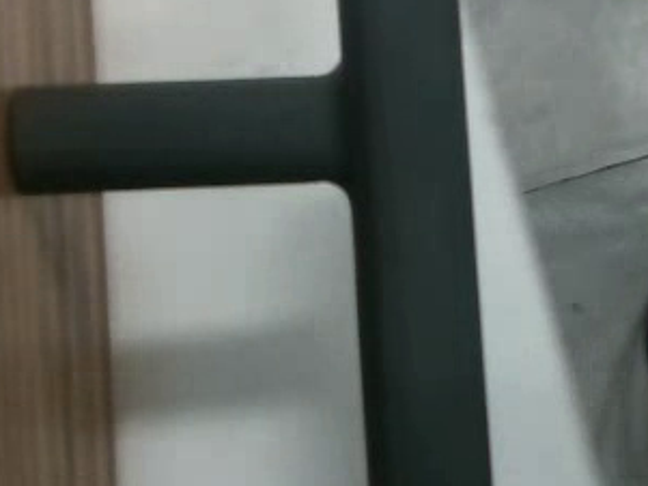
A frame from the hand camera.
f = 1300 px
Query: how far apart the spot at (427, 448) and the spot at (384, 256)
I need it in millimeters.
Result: 20
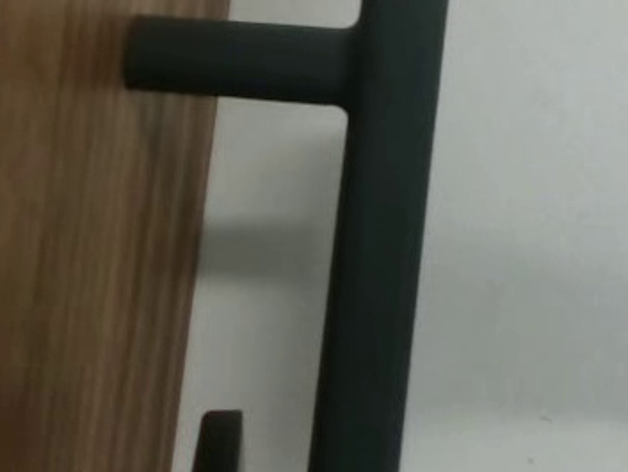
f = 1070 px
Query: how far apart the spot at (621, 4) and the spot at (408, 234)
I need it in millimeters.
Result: 103
